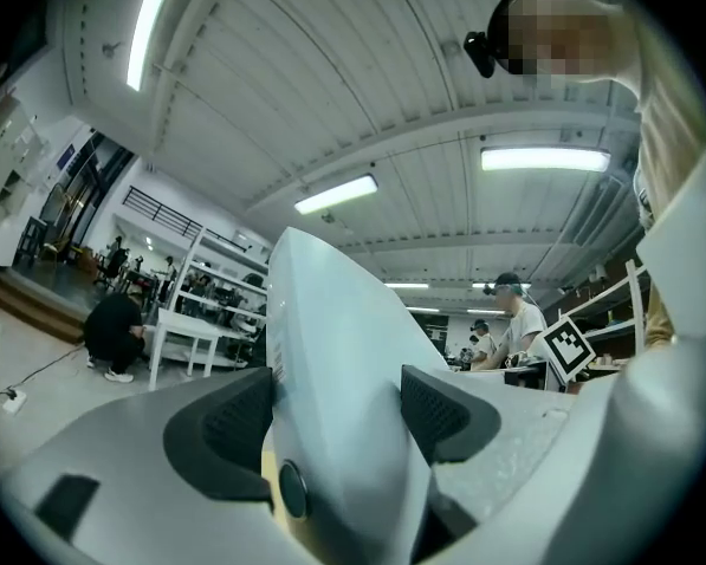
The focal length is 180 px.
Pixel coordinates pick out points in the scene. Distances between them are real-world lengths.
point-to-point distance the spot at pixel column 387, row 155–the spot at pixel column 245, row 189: 8.1 feet
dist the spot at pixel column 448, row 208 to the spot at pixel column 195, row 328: 11.2 feet
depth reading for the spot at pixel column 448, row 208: 7.5 feet
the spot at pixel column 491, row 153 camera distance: 3.5 feet
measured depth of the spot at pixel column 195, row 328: 4.6 feet
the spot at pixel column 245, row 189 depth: 8.7 feet
